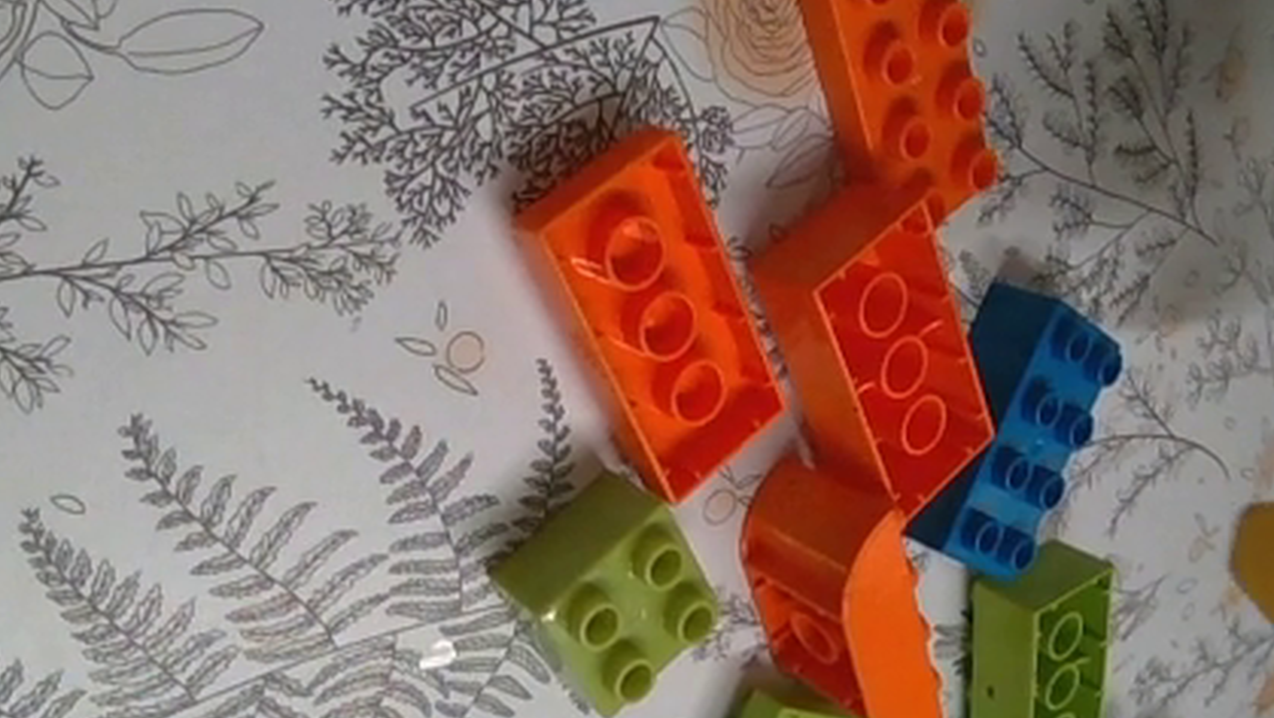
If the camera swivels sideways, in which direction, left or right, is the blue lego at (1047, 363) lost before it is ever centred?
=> Left
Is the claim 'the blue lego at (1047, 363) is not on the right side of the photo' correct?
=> No
